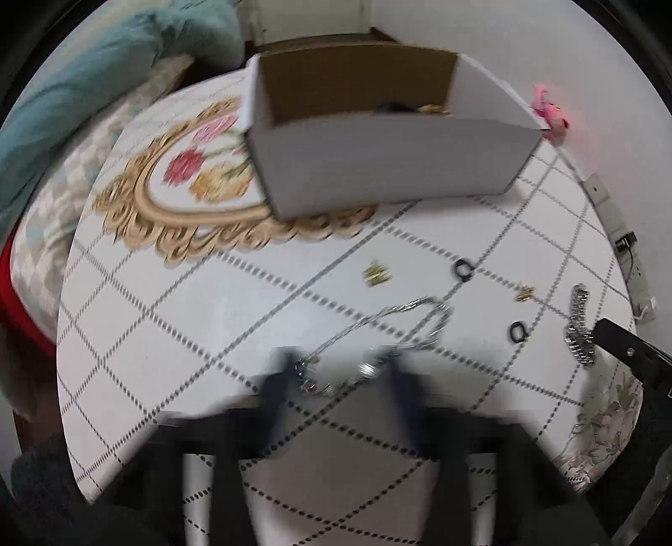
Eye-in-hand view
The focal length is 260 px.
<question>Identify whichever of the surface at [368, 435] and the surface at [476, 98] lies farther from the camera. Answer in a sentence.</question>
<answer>The surface at [476, 98] sits farther back.</answer>
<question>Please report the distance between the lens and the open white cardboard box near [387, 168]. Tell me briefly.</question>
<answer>Close to 13.6 cm.</answer>
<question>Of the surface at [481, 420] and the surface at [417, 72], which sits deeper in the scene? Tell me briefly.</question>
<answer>The surface at [417, 72].</answer>
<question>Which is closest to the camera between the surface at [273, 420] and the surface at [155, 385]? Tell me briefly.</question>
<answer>Closer: the surface at [273, 420]</answer>
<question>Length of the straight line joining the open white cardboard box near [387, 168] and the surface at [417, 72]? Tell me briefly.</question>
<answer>Best guess: 13.6 cm.</answer>
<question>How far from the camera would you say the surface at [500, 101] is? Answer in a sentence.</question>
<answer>That's 11.6 cm.</answer>
